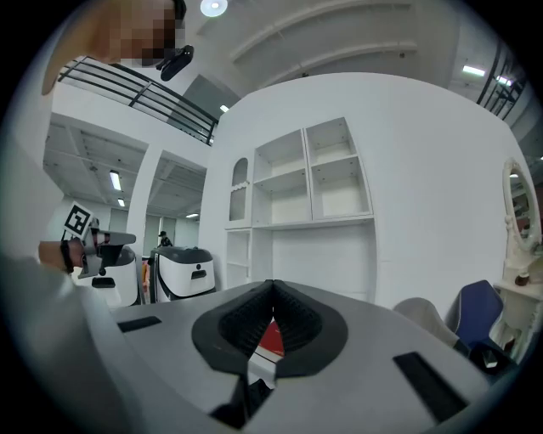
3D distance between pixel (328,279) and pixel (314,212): 47.6 cm
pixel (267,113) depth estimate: 138.3 cm
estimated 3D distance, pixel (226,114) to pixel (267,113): 145.5 cm
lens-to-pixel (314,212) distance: 64.5 cm
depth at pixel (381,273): 58.6 cm
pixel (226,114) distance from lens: 218.4 cm
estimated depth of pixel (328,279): 75.6 cm
